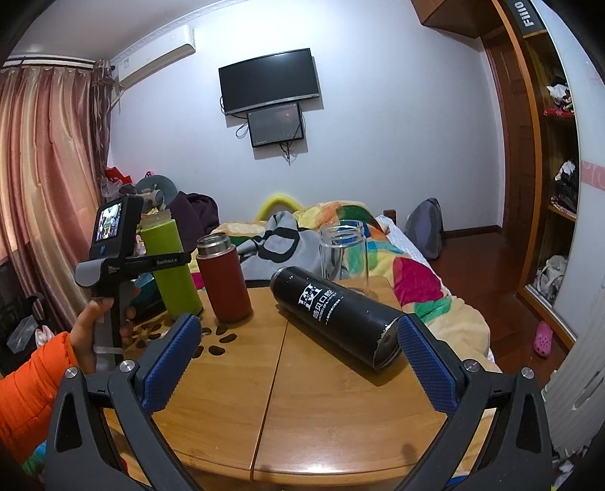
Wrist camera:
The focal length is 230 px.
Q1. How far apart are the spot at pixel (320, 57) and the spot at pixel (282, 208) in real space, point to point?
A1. 1.31 meters.

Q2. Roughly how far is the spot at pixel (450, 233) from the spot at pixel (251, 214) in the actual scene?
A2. 1.84 meters.

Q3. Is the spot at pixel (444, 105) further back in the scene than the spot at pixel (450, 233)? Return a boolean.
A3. False

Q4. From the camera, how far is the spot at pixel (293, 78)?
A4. 1.41 meters.

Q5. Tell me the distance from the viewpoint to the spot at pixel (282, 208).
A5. 1.88 meters.

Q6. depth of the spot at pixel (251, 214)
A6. 1.94 meters.

